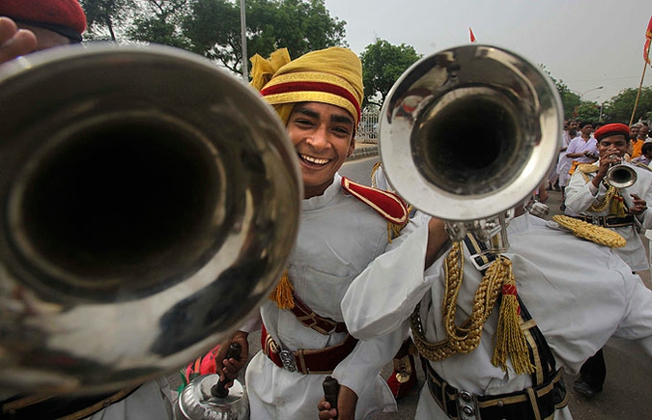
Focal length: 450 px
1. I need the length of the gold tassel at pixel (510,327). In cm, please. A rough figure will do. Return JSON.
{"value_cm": 22}
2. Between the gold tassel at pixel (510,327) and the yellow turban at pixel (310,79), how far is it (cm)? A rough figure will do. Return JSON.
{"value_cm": 64}
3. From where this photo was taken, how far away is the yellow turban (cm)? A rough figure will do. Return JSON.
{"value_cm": 97}
